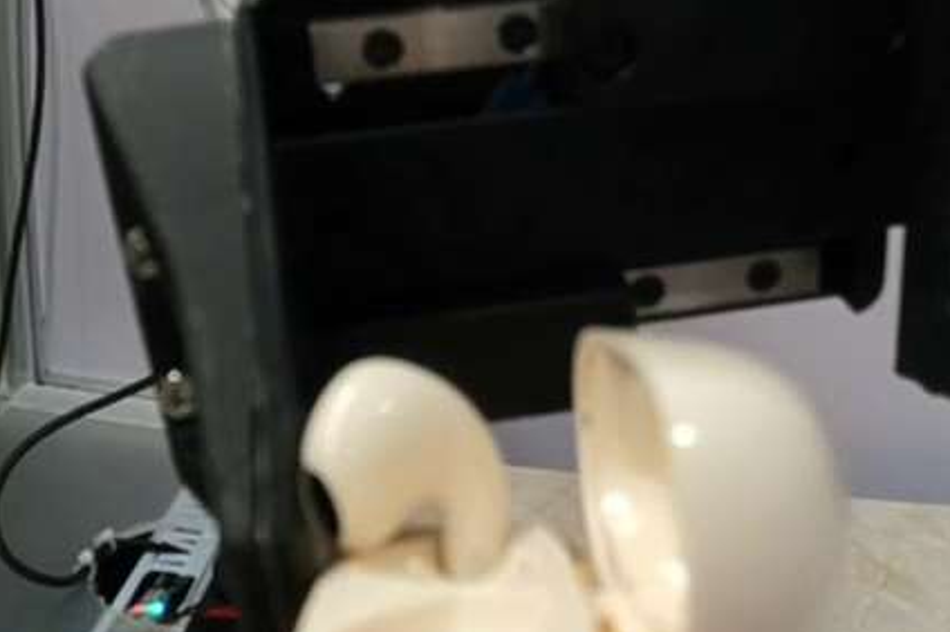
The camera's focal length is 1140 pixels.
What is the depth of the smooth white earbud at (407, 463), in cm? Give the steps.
True span ≈ 1.9 cm
Edge pixels: (302, 441), (504, 484)
Span in the image = √((504 − 302)² + (484 − 441)²) = 207 px
Distance = focal length × true span ÷ span in the image = 1140 × 1.9 ÷ 207 = 10.5 cm
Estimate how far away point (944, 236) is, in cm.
15.5
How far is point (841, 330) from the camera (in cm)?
75.8
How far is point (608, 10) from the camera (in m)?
0.151
